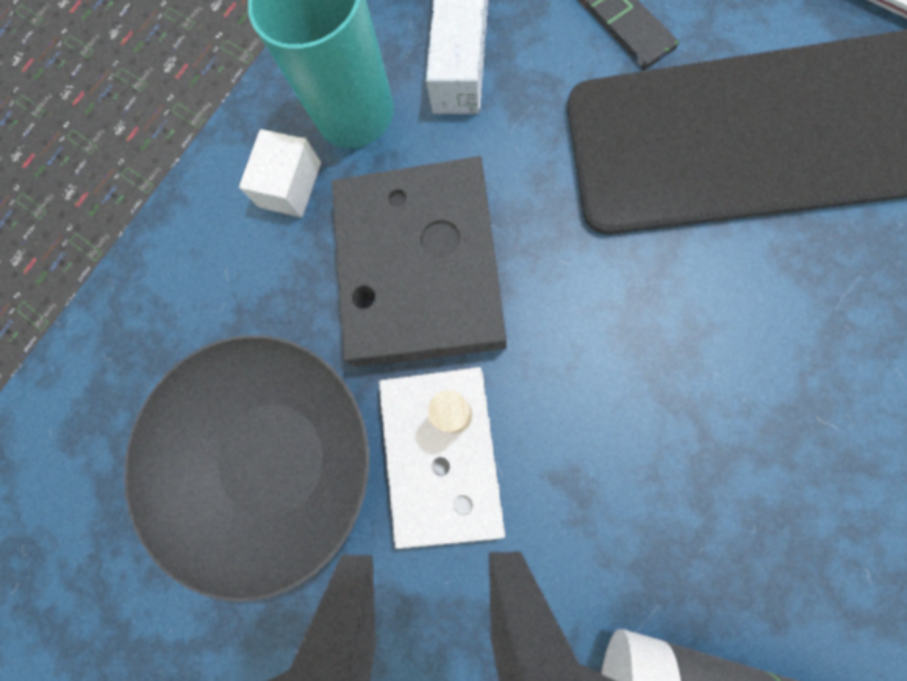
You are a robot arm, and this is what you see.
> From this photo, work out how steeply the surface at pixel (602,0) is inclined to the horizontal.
About 1 degree.
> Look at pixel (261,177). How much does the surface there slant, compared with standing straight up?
About 90 degrees.
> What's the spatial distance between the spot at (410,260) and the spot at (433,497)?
About 10 cm.
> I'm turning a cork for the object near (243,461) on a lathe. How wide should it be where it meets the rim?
About 10 cm.
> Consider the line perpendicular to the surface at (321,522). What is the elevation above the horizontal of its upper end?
About 52 degrees.
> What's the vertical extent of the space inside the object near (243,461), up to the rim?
About 3 cm.
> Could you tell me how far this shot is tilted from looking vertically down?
About 11 degrees.
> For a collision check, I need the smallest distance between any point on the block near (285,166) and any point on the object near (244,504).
About 7 cm.
